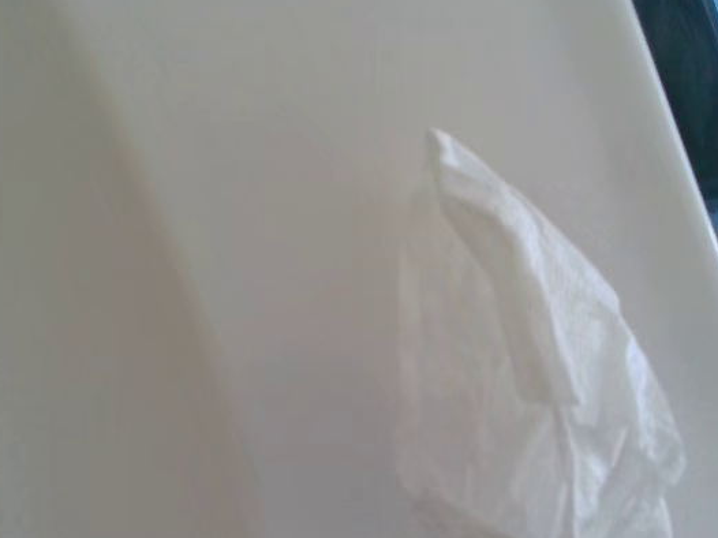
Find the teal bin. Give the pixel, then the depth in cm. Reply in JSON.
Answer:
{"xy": [694, 43], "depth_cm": 63.0}

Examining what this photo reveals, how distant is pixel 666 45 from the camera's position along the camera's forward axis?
25.97 inches

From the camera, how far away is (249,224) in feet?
0.65

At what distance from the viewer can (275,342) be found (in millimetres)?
198

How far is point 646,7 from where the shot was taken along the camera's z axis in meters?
0.67

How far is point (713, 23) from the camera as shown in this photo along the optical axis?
0.61 m

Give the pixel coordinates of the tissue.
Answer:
[530, 398]
